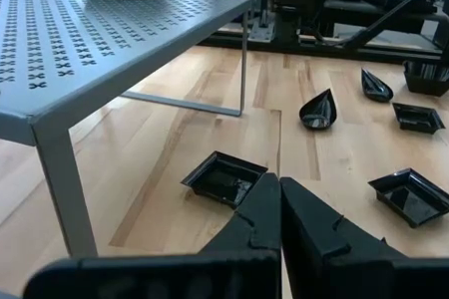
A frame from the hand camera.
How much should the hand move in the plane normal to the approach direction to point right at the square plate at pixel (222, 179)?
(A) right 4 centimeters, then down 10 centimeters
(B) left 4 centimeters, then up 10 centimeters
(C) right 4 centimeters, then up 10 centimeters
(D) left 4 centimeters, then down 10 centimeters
D
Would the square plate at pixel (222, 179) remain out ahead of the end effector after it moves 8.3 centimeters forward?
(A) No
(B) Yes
B
